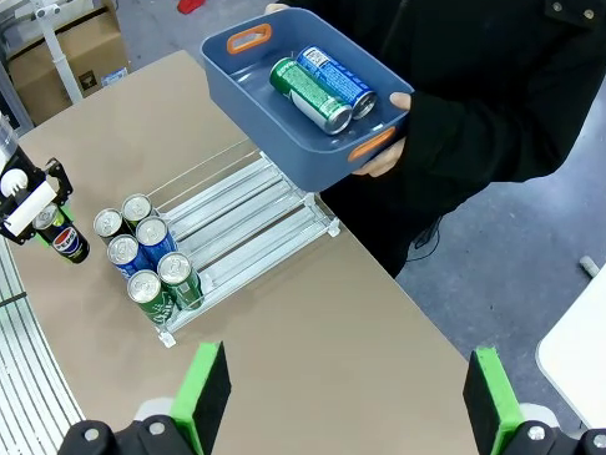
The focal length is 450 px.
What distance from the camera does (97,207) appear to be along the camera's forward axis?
86.1 centimetres

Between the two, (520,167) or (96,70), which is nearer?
(520,167)

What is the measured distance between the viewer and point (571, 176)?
6.763 ft

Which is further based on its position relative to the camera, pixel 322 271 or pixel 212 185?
pixel 212 185

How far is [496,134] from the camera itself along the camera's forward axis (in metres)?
0.570

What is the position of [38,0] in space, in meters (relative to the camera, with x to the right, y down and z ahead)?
(-1.115, -0.931, 1.455)

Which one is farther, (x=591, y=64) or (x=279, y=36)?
(x=279, y=36)

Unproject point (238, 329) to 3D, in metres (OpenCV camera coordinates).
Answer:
(-0.112, 0.174, 0.750)

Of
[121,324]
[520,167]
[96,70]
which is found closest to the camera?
[520,167]

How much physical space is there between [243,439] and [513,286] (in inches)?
58.76

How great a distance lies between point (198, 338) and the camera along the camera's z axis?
74.0 centimetres

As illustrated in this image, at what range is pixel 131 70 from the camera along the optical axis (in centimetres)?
212.5

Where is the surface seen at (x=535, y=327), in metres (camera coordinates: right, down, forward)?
(0.976, 0.423, 1.680)

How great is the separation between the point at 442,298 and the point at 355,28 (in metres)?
1.298

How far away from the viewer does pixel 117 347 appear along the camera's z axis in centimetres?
72.8

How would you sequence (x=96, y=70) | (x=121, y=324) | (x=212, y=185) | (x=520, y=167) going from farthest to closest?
(x=96, y=70), (x=212, y=185), (x=121, y=324), (x=520, y=167)

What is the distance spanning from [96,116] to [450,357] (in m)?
0.938

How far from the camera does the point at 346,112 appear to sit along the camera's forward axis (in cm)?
61.9

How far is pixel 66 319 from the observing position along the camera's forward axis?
74.7 cm

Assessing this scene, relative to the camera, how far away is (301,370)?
718 mm

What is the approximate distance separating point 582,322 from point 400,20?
67.6cm

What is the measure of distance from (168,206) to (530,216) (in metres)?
1.717

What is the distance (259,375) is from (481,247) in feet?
4.699
